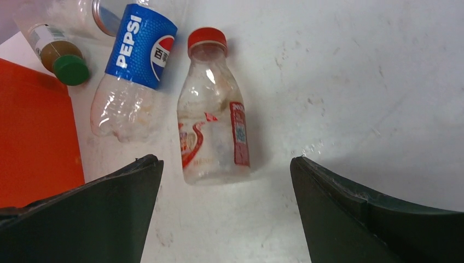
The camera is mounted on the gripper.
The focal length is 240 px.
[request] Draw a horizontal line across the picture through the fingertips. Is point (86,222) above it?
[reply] no
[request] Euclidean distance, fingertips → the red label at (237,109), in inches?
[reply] 2.6
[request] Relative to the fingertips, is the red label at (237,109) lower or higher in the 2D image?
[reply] higher
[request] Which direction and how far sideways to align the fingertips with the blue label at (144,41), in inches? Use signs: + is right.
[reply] -3.4
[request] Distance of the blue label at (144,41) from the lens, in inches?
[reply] 9.6
